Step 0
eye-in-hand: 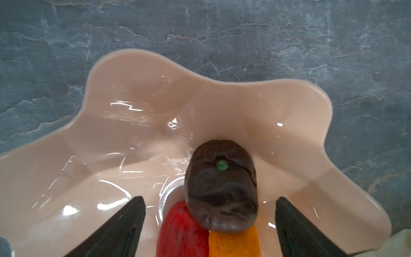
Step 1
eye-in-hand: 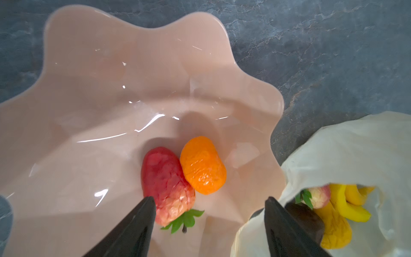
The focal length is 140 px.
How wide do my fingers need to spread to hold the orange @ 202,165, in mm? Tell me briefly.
Looks like 39 mm.

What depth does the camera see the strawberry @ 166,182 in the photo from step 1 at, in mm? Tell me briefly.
145 mm or so.

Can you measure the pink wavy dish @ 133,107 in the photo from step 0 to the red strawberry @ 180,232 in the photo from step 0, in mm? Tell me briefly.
92 mm or so.

